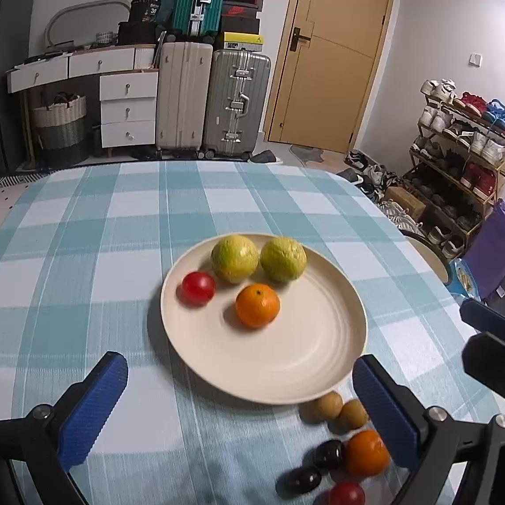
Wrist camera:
For a two-finger grasp, how wide is the red tomato seen at (x=197, y=285)? No need to be exact.
Answer:
3 centimetres
Tell me the distance between the camera and the cream plate seen at (x=292, y=361). No need to be exact.
Answer:
23 centimetres
Please determine how far apart the cream plate seen at (x=292, y=361) and the red tomato seen at (x=197, y=285) are. No need to be exact.
Answer:
11 centimetres
